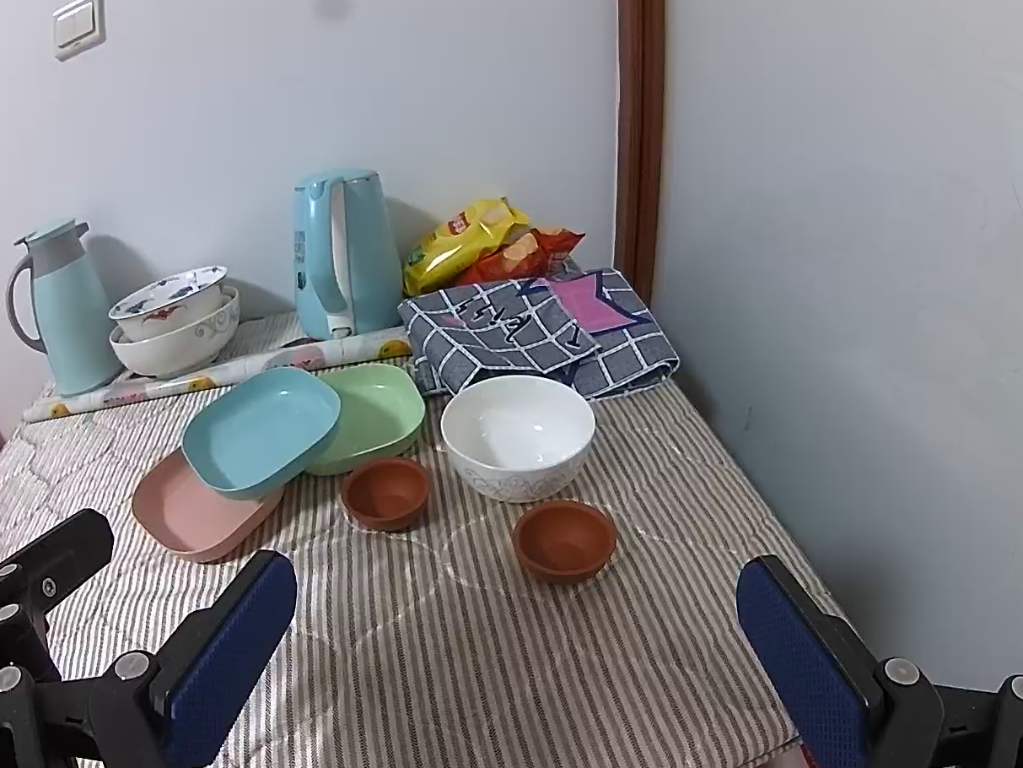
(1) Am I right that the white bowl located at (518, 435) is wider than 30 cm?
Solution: No.
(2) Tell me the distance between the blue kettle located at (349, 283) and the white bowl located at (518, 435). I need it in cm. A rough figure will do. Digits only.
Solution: 29
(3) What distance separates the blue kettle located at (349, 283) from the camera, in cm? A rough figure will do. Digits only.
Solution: 58
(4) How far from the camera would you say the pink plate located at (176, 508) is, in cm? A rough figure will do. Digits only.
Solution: 40
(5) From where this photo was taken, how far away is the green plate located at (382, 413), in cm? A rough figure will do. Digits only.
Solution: 52
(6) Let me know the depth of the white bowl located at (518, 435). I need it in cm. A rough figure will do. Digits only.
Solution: 45
